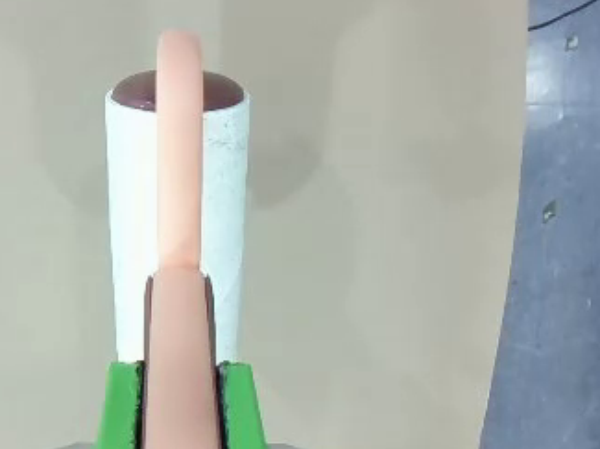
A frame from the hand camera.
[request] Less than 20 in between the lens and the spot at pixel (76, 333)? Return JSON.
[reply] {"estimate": true}
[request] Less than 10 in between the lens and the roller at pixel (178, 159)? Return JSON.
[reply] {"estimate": true}
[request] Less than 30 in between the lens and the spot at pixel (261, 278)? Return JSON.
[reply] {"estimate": true}
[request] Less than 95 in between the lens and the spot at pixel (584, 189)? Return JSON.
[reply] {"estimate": true}
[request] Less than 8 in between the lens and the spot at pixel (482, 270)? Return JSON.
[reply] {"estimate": false}
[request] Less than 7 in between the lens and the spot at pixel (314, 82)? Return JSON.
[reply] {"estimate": false}
